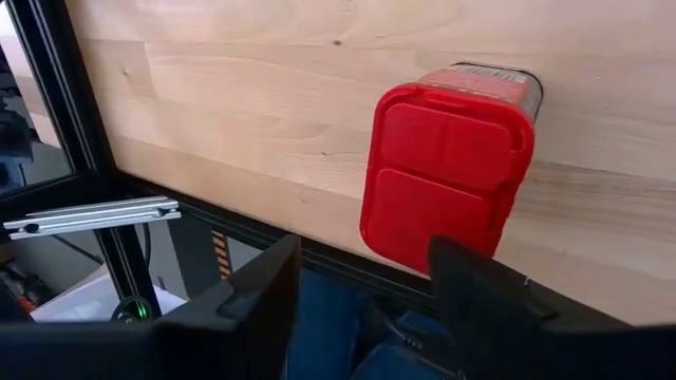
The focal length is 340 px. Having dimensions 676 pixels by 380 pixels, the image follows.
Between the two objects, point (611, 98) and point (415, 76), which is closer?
point (611, 98)

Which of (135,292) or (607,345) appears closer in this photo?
(607,345)

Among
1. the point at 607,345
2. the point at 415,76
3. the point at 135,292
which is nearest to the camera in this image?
the point at 607,345

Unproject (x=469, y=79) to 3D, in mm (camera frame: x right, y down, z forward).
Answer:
(48, -40, 124)

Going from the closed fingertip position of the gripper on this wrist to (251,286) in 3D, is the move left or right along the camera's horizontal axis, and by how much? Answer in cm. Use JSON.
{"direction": "left", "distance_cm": 2.8}

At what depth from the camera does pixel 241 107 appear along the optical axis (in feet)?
0.846

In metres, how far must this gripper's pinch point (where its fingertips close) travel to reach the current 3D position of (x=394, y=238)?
0.016

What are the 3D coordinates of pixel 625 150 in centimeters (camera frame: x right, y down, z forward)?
(12.5, -1.7, 14.7)

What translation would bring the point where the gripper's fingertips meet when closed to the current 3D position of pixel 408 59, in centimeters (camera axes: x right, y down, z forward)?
(2.7, -8.7, 7.1)

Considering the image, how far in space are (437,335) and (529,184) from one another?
0.356ft

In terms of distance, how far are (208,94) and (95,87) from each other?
0.175 metres

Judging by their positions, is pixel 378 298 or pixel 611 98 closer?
pixel 611 98

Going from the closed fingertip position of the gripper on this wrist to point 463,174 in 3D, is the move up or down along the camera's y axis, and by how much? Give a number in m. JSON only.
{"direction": "up", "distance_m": 0.023}

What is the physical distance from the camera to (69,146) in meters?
0.383

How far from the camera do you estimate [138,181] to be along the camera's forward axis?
0.387 meters

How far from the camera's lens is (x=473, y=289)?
0.256ft

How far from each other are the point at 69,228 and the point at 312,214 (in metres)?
0.260

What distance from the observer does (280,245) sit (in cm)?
9.3

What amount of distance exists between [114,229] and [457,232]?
0.445m

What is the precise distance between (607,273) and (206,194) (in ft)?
1.016

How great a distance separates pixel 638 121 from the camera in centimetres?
14.1

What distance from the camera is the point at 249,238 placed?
0.311 metres

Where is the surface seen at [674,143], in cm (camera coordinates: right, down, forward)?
(13.7, -1.9, 13.8)

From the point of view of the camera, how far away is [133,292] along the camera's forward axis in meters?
0.470

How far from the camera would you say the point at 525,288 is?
68 millimetres

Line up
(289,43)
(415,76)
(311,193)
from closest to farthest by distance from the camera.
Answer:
(415,76) → (289,43) → (311,193)

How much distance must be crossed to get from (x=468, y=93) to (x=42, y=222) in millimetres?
403
